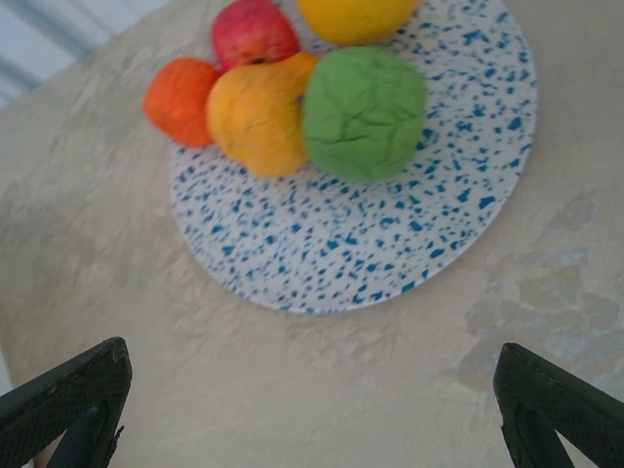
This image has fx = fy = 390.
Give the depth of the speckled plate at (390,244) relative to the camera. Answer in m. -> 0.223 metres.
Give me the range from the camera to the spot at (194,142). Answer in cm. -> 27.8 centimetres.
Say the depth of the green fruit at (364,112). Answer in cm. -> 18.2 centimetres.
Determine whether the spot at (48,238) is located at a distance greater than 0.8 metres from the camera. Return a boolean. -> False
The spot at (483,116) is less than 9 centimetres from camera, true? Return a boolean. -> False
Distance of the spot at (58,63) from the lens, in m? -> 0.415 metres.
